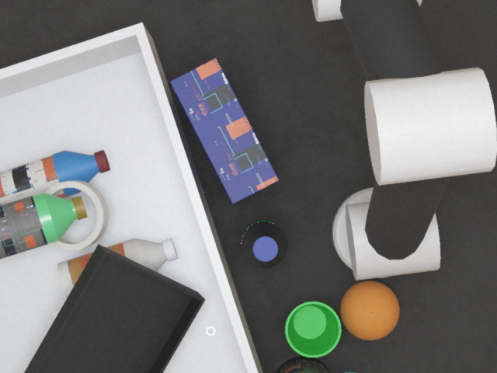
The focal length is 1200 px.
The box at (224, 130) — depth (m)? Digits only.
1.45
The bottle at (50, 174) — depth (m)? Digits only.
1.61
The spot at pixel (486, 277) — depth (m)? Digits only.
1.68
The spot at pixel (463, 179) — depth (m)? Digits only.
1.68
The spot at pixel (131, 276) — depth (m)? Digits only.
1.55
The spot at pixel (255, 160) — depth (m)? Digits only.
1.45
